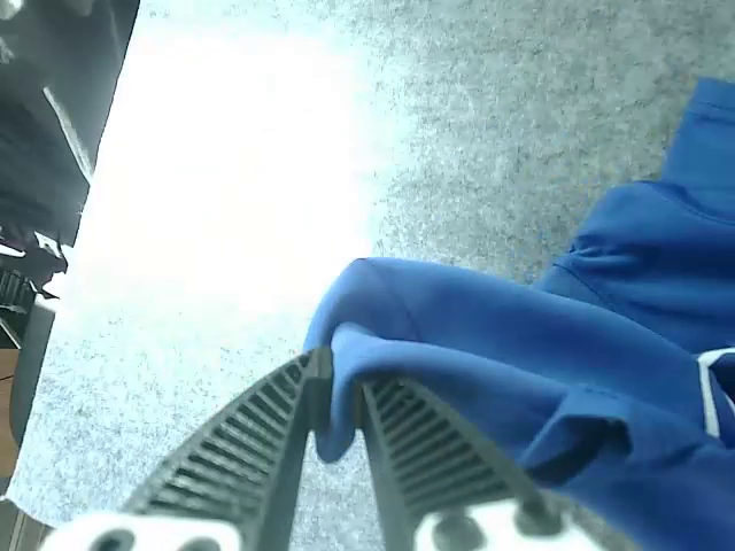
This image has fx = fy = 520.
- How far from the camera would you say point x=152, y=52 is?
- about 405 millimeters
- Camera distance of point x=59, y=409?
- about 391 millimeters
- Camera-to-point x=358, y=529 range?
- about 288 millimeters
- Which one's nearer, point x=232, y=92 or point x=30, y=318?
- point x=232, y=92
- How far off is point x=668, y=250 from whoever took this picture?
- about 213 millimeters
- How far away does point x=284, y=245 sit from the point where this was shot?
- about 333 millimeters
